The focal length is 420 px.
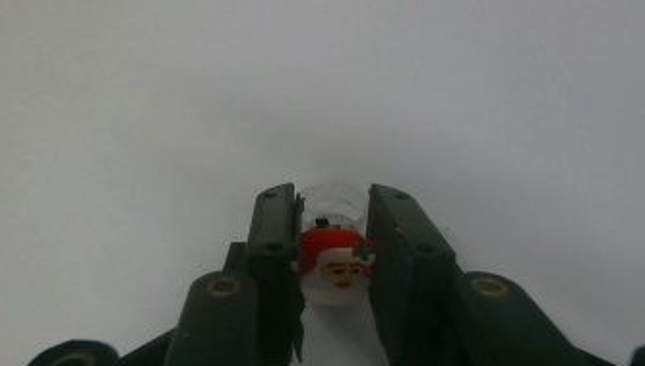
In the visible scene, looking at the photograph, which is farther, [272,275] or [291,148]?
[291,148]

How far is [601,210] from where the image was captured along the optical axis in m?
0.14

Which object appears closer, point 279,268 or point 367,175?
point 279,268

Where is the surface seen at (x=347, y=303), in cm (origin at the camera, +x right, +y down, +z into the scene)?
(0.5, 2.6, 9.1)

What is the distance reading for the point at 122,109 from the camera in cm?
14.6

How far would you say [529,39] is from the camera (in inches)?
6.51

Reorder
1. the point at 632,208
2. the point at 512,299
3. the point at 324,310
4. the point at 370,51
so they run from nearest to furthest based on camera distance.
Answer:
1. the point at 512,299
2. the point at 324,310
3. the point at 632,208
4. the point at 370,51

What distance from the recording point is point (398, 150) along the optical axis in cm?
14.3

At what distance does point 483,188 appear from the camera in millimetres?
138

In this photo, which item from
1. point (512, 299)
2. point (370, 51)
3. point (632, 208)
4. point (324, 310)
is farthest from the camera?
point (370, 51)

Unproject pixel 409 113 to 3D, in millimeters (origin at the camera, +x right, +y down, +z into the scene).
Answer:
(30, -24, 149)

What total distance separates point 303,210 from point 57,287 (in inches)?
3.21

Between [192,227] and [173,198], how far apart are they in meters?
0.01

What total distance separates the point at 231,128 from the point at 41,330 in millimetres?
84

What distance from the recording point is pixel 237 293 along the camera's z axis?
0.07m

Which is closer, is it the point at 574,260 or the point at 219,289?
the point at 219,289

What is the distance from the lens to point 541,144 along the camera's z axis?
0.15 m

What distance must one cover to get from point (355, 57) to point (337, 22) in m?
0.02

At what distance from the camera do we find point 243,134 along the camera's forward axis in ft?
0.47

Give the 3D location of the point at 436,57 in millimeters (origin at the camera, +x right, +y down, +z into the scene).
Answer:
(42, -46, 160)

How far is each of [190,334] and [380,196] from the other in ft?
0.17

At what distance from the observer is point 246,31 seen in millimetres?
163
